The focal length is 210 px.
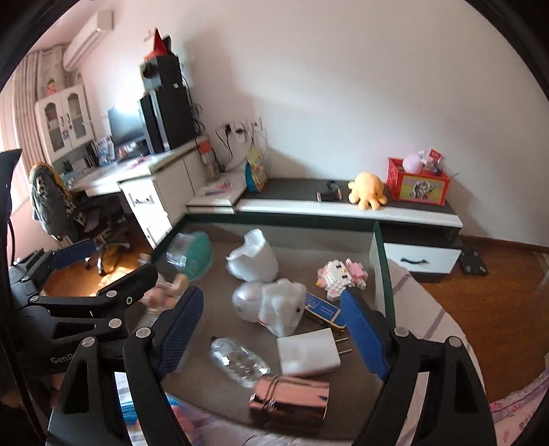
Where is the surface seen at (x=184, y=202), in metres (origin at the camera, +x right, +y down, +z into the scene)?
(-0.465, -0.178, 1.072)

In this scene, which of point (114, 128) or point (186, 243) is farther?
point (114, 128)

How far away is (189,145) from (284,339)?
1.167m

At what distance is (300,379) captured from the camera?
12.6 centimetres

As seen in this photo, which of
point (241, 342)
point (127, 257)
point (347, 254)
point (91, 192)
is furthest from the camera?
point (127, 257)

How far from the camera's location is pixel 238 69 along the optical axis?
890 mm

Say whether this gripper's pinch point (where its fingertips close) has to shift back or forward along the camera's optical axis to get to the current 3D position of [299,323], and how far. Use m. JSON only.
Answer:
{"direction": "forward", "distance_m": 0.065}

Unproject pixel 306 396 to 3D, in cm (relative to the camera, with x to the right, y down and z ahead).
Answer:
(2.4, 10.9, 11.1)

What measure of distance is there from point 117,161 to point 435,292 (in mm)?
2414

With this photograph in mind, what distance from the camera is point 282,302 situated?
16.7cm

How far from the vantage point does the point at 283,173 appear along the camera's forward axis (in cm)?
122.9

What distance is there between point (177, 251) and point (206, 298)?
0.067 m

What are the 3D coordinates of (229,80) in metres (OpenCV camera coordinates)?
(-0.229, -0.872, 0.941)

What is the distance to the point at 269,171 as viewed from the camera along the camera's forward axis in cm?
124.4

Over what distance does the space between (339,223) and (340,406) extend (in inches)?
7.94

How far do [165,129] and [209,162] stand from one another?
1.167 feet

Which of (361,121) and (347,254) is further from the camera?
(361,121)

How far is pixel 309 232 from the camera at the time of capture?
0.266 m

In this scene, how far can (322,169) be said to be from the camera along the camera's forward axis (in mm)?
1148

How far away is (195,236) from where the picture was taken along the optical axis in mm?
253

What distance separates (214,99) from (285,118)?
17.44 inches

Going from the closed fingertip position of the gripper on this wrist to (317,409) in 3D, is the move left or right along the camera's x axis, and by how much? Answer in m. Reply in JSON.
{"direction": "right", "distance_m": 0.030}

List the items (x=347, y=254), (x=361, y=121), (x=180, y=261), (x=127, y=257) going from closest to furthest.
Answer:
(x=180, y=261) < (x=347, y=254) < (x=361, y=121) < (x=127, y=257)

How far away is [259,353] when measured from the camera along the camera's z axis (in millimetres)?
175

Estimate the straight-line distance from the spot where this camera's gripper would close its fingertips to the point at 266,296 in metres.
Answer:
0.045

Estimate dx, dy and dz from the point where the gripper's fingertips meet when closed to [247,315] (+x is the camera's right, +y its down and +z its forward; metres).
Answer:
(-0.022, 0.038, 0.057)

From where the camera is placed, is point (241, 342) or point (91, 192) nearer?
point (241, 342)
